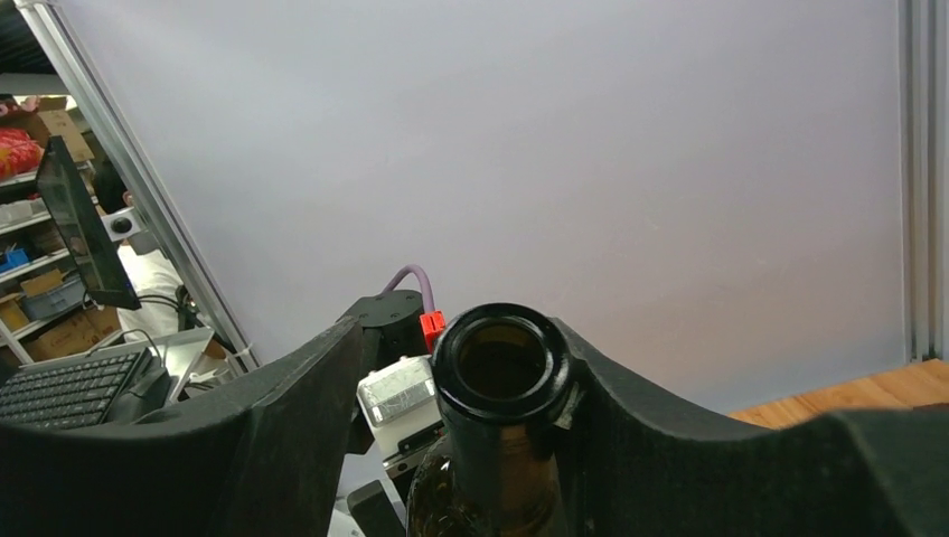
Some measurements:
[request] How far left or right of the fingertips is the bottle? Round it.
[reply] 1 cm to the right
